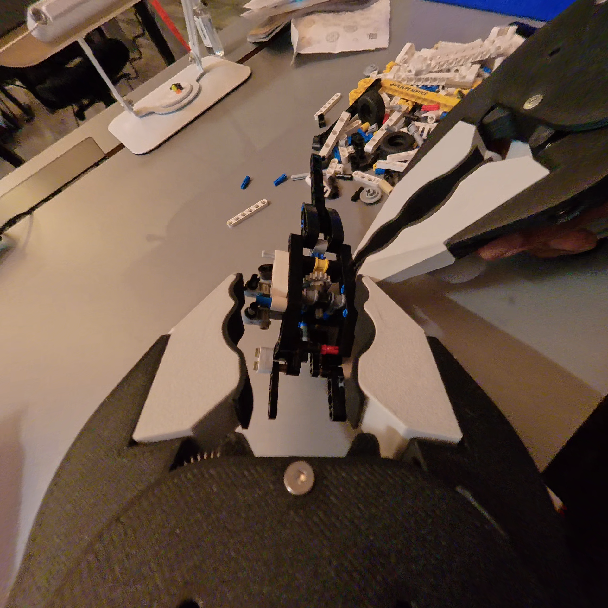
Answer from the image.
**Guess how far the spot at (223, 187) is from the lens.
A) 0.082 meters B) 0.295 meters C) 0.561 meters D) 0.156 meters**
B) 0.295 meters

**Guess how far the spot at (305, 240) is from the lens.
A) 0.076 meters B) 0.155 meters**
B) 0.155 meters

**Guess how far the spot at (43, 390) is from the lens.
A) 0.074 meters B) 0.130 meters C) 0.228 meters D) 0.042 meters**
C) 0.228 meters

